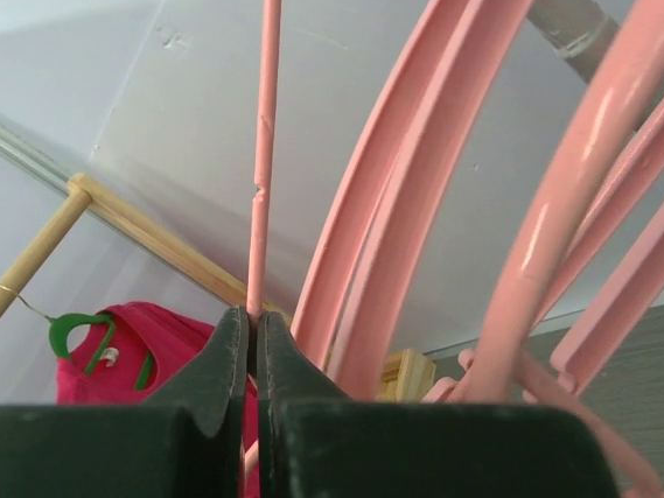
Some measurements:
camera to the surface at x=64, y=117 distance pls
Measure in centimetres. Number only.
66.4
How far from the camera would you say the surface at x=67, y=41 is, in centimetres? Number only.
56.5
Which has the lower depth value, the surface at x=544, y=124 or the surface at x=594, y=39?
surface at x=594, y=39
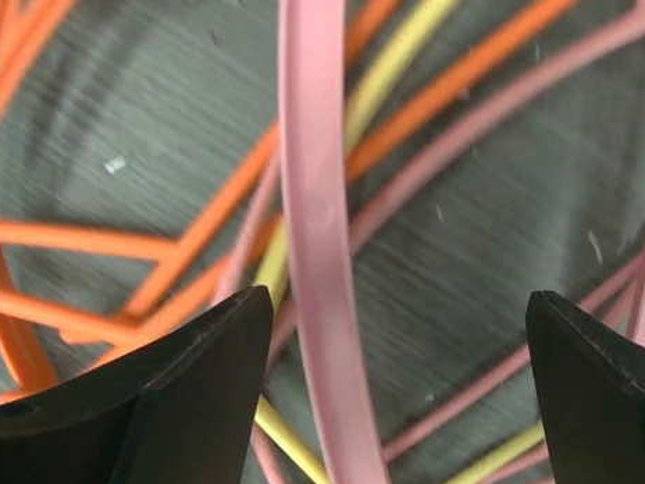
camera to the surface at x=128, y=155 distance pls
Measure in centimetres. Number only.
19.3
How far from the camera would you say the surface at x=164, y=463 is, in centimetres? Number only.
9.1
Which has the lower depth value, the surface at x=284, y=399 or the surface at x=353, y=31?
surface at x=353, y=31
